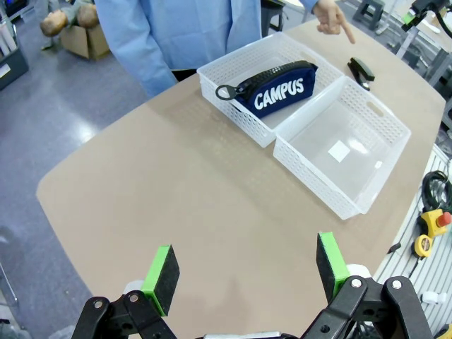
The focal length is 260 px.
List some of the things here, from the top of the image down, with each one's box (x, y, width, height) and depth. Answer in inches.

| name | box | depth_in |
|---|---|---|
| cardboard box | [60, 25, 49, 34] | 69.6 |
| white plastic basket | [198, 32, 145, 115] | 25.1 |
| black stapler | [347, 57, 28, 33] | 24.7 |
| navy blue pencil case | [215, 61, 103, 58] | 20.4 |
| white plastic basket | [273, 77, 137, 143] | 21.4 |

